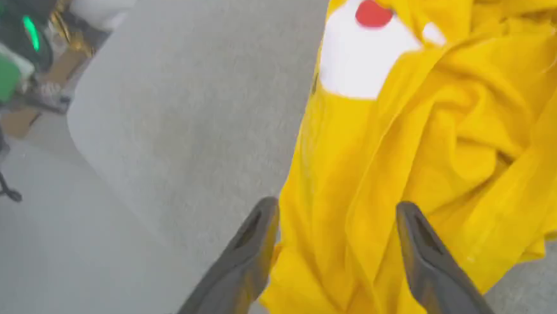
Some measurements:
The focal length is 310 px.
the surface at (196, 134) distance from lens:
29.2 cm
depth reading for the surface at (177, 235):
26.7 cm
the surface at (222, 163) observed depth:
26.3 cm
measured distance the surface at (222, 163) to the surface at (228, 185):
2.2 cm
the surface at (342, 118) depth estimate:
16.2 cm
